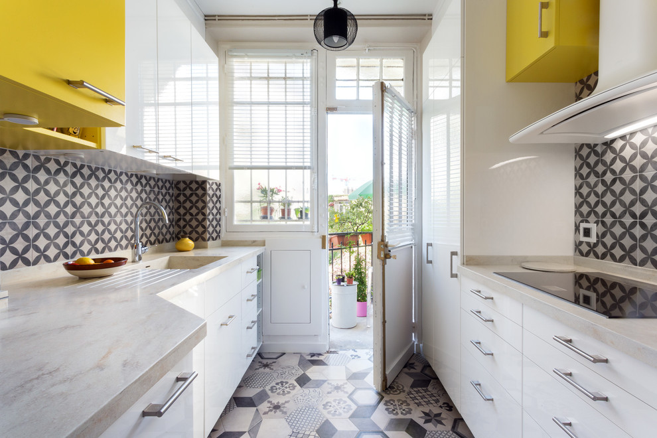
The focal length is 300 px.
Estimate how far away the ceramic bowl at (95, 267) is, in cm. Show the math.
Opposite edges: (64, 268), (127, 261)
Actual size ≈ 27.5 cm
Size in the image = √((127 − 64)² + (268 − 261)²) = 63 px
Depth = focal length × actual size / size in the image = 300 × 27.5 / 63 = 131.0 cm
